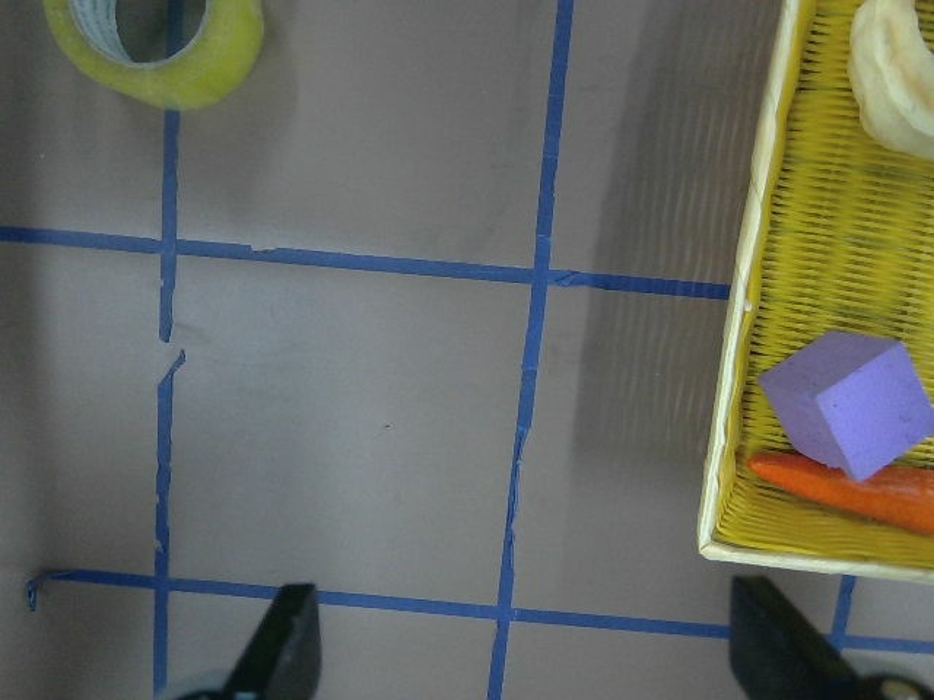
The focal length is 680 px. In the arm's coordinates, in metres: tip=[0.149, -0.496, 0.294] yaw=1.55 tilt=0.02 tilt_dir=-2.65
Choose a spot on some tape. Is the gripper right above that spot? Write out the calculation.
Tape: pixel (206, 72)
Going straight down, the gripper lands at: (495, 399)
Gap right in the picture ≈ -0.162 m
Gap up in the picture ≈ 0.200 m
Picture right, in the arm's axes = (cos(yaw), sin(yaw)) = (cos(1.55), sin(1.55)) = (0.021, 1.000)
Picture up, in the arm's axes = (-sin(yaw), cos(yaw)) = (-1.000, 0.021)
Move = gap right × picture right + gap up × picture up = -0.162 × (0.021, 1.000) + 0.200 × (-1.000, 0.021) = (-0.203, -0.158) m
Target = tip + move = (0.149, -0.496) + (-0.203, -0.158) = (-0.054, -0.654) m
Distance to move = √((-0.203)² + (-0.158)²) = 0.257 m
Lined up (within 0.02 m)? 0.257 ≥ 0.02, so no
